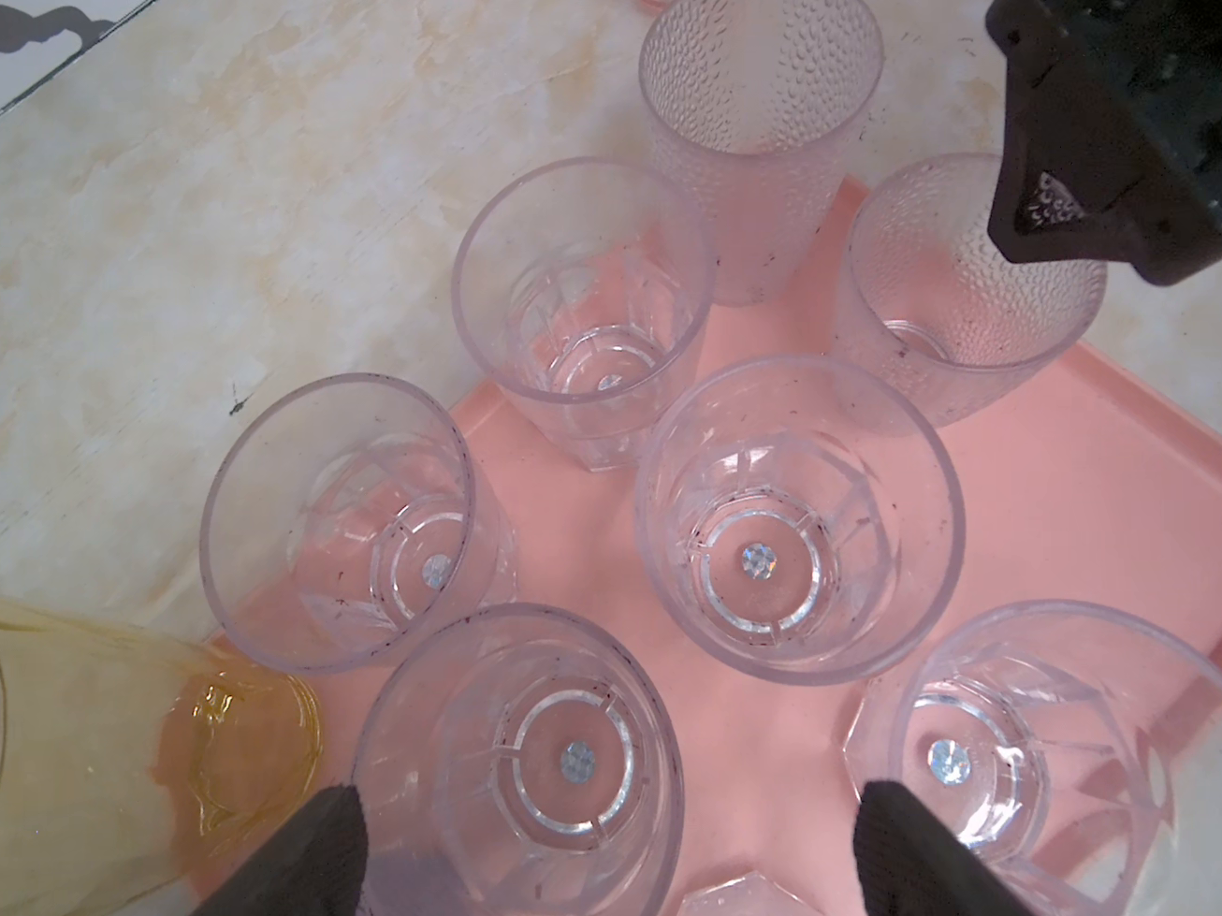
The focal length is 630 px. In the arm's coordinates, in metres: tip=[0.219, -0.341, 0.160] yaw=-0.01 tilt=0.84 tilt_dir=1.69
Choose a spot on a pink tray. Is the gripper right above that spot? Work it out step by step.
Pink tray: at (1119, 507)
Where the gripper would land: (654, 768)
Error right in the picture ≈ 0.178 m
Error up in the picture ≈ 0.085 m
Picture right, in the arm's axes = (cos(yaw), sin(yaw)) = (cos(-0.01), sin(-0.01)) = (1.000, -0.010)
Picture up, in the arm's axes = (-sin(yaw), cos(yaw)) = (0.010, 1.000)
Move = error right * picture right + error up * picture up = 0.178 * (1.000, -0.010) + 0.085 * (0.010, 1.000) = (0.179, 0.083) m
New position = tip + move = (0.219, -0.341) + (0.179, 0.083) = (0.398, -0.258) m
Length of the move = sqrt(0.179^2 + 0.083^2) = 0.197 m
Lined up (within 0.02 m)? 0.197 >= 0.02, so no
